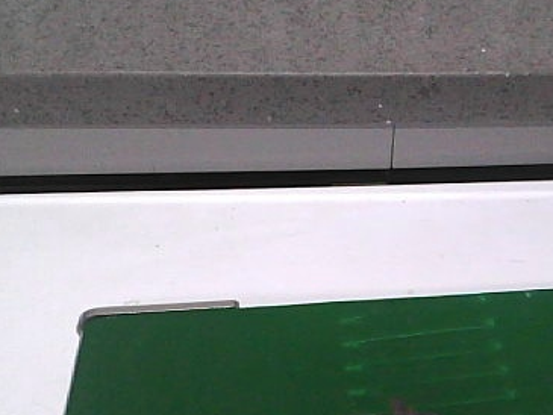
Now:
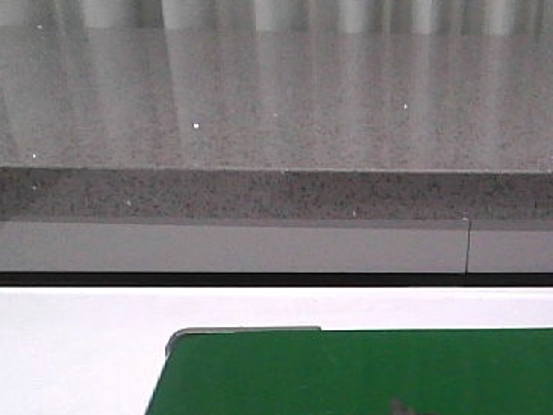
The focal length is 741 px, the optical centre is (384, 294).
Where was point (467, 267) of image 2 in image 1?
[392, 163]
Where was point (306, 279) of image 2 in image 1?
[224, 180]
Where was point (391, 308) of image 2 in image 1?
[314, 216]
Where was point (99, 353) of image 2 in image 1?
[10, 289]
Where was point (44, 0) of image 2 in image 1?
out of view
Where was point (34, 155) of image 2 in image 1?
out of view
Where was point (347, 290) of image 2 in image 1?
[268, 193]
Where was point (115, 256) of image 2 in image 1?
[11, 163]
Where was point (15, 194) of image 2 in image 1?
out of view
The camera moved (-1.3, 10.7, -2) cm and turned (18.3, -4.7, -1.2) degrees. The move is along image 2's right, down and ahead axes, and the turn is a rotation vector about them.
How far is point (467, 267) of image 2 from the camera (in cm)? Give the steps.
Match in image 1: (392, 163)
Lens distortion: small
Without the rotation = (392, 163) rotated by (-18.3, 4.7, 1.2) degrees = (454, 403)
Disparity in y = 403 − 267 = 136 px
Pixels from centre = 403 − 294 = 109 px
Depth = (focal length × move down − pixels from centre × move ahead) ÷ disparity = (741 × 10.7 − 109 × (-2)) ÷ 136 = (7928.7 − (-218)) ÷ 136 = 8146.7 ÷ 136 = 59.9 cm
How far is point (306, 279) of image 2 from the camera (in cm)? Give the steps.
Match in image 1: (224, 180)
Lens distortion: small
Without the rotation = (224, 180) rotated by (-18.3, 4.7, 1.2) degrees = (287, 416)
Disparity in y = 416 − 279 = 137 px
Pixels from centre = 416 − 294 = 122 px
Depth = (focal length × move down − pixels from centre × move ahead) ÷ disparity = (741 × 10.7 − 122 × (-2)) ÷ 137 = (7928.7 − (-244)) ÷ 137 = 8172.7 ÷ 137 = 59.7 cm
